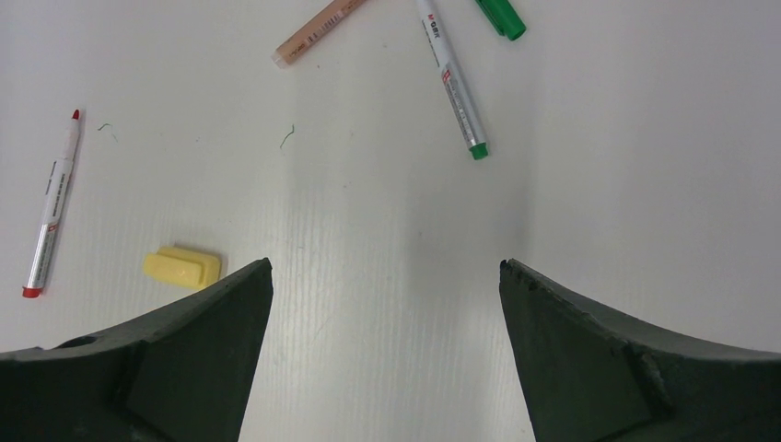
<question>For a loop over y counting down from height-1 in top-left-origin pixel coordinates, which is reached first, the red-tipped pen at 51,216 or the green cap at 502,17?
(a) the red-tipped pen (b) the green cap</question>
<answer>(a) the red-tipped pen</answer>
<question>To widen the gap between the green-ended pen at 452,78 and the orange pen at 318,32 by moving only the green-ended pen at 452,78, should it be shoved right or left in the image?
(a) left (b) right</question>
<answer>(b) right</answer>
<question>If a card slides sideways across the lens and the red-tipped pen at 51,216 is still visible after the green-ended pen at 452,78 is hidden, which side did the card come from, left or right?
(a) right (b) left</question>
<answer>(a) right</answer>
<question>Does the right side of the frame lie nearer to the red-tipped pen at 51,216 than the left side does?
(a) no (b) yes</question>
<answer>(a) no</answer>
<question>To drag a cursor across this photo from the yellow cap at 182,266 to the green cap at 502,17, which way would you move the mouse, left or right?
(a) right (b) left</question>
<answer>(a) right</answer>
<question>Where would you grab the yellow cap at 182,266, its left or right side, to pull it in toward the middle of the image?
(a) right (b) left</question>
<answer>(a) right</answer>
